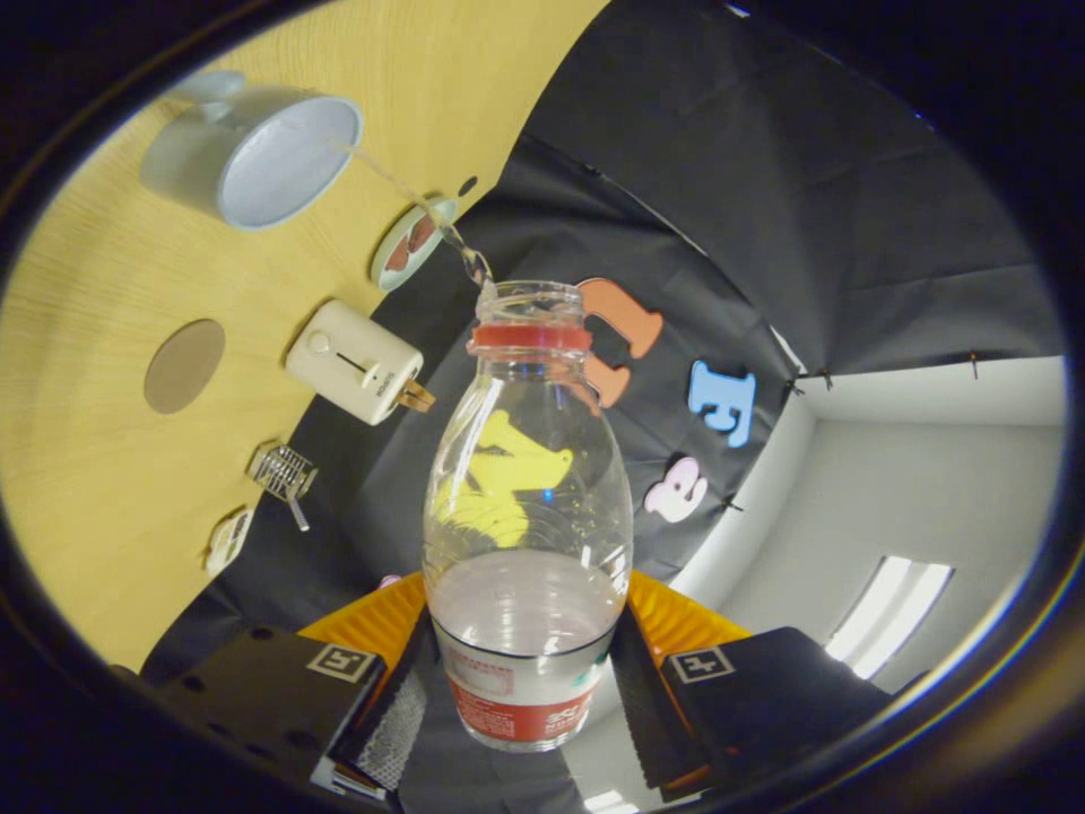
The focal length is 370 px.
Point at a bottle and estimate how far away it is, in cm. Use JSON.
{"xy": [528, 495], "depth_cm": 8.2}
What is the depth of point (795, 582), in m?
1.230
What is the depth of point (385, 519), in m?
0.822
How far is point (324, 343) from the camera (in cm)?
38.5
